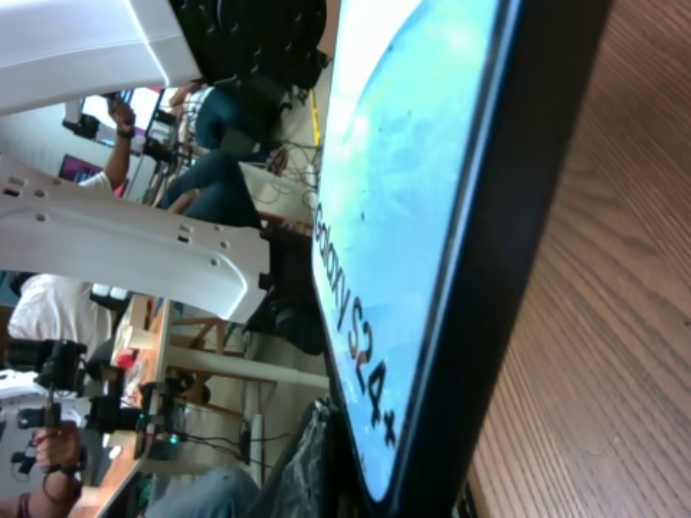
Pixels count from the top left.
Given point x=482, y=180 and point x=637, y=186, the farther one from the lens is point x=637, y=186.
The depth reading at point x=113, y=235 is 323 mm.
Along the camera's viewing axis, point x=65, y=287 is 2364 mm out.
